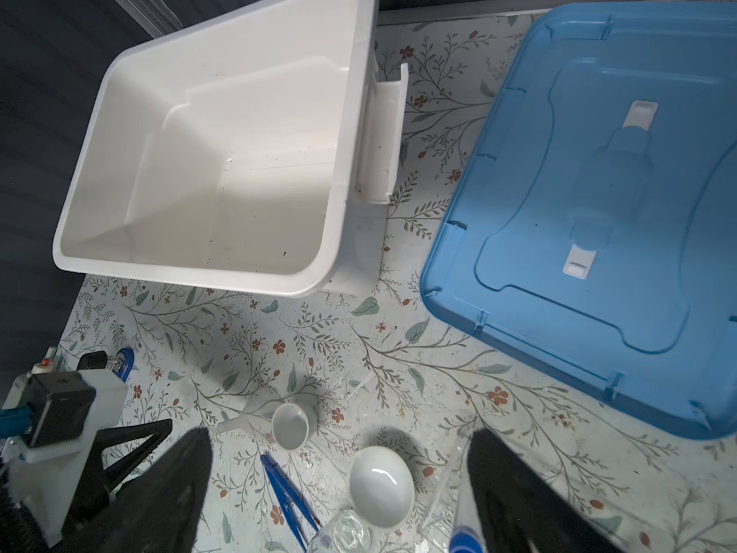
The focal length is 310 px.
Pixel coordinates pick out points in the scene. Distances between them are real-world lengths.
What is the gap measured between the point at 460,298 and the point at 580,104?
213mm

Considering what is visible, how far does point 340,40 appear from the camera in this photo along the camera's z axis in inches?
10.59

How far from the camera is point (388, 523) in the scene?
0.287 m

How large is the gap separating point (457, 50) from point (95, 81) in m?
0.630

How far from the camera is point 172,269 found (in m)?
0.227

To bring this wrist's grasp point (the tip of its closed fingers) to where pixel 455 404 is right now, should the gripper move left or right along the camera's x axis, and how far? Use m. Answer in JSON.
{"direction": "right", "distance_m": 0.091}

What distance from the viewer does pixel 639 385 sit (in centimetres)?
26.8

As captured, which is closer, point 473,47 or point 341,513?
point 341,513

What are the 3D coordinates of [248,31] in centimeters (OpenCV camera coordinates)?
(-11.1, -21.2, 27.2)

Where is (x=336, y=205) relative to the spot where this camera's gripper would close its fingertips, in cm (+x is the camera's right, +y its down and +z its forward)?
(-1.2, -9.1, 10.0)

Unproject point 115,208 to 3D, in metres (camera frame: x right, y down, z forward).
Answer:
(-0.295, -0.075, 0.333)

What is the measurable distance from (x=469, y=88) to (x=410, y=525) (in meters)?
0.435

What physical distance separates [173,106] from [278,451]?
1.379ft

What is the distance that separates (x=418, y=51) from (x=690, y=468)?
0.460m

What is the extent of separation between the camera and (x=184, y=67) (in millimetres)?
319

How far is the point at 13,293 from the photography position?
48.3 cm

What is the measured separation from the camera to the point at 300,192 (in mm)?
413

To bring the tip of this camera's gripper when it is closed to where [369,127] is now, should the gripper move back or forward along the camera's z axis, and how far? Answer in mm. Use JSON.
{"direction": "forward", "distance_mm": 131}

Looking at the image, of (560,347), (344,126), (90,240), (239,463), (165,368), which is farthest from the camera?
(165,368)

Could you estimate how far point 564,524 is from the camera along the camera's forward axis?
6.4 cm

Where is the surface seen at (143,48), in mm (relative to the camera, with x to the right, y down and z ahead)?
(-244, -230, 307)

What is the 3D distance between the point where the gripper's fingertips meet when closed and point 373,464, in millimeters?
239

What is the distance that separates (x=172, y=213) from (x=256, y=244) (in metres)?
0.117

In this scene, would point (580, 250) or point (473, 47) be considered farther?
point (473, 47)

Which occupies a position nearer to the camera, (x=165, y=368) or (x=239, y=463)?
(x=239, y=463)

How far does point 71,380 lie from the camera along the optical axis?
0.185 m

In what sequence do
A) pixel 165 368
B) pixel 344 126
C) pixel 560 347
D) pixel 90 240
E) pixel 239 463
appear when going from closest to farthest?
pixel 344 126
pixel 560 347
pixel 90 240
pixel 239 463
pixel 165 368
